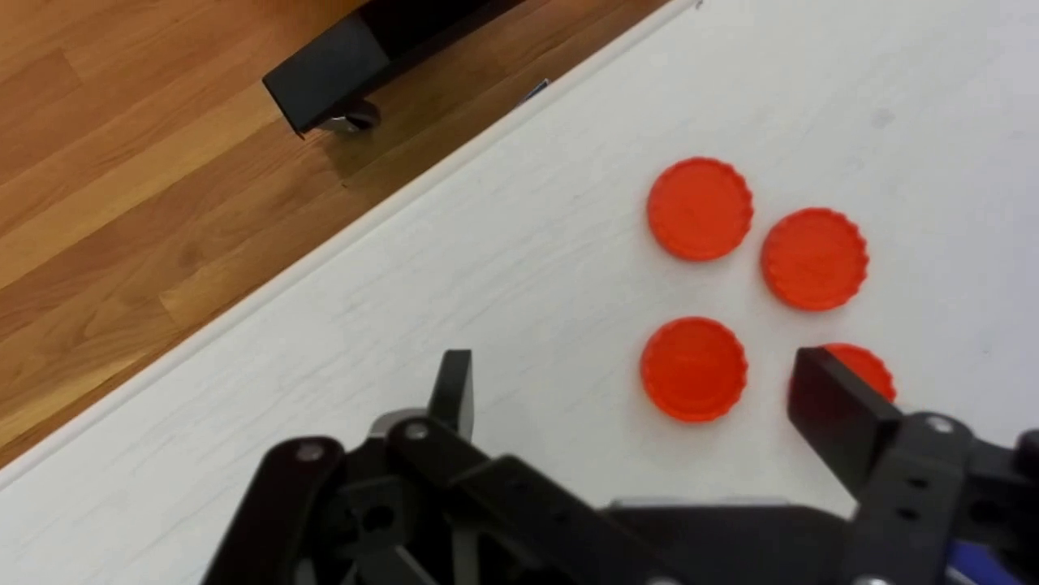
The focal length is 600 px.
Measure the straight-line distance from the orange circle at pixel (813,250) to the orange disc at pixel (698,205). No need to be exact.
4 cm
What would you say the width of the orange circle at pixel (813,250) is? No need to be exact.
3 cm
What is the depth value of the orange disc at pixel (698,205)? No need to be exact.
18 cm
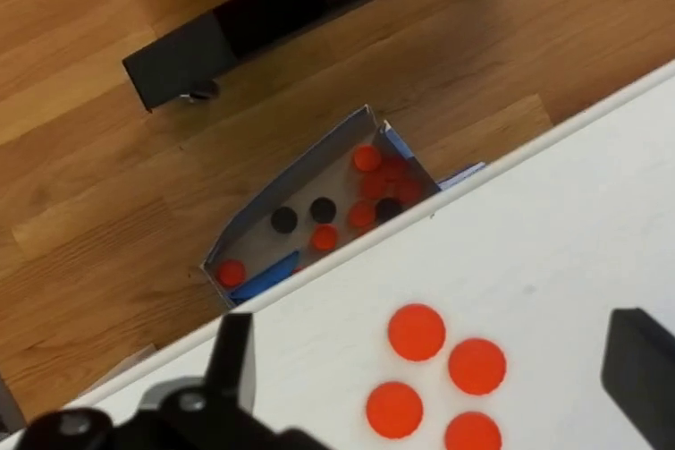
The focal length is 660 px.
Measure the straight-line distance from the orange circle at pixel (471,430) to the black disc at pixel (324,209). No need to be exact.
45 cm
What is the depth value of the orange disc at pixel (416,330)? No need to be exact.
36 cm
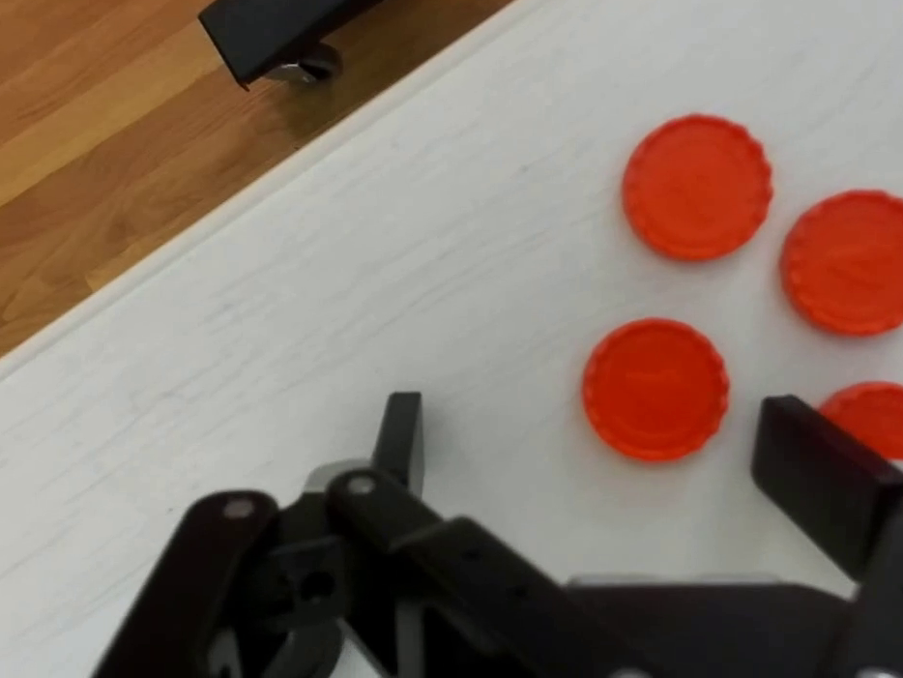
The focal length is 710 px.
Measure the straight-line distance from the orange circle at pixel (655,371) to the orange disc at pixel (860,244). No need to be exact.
5 cm
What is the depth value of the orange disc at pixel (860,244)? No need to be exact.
15 cm
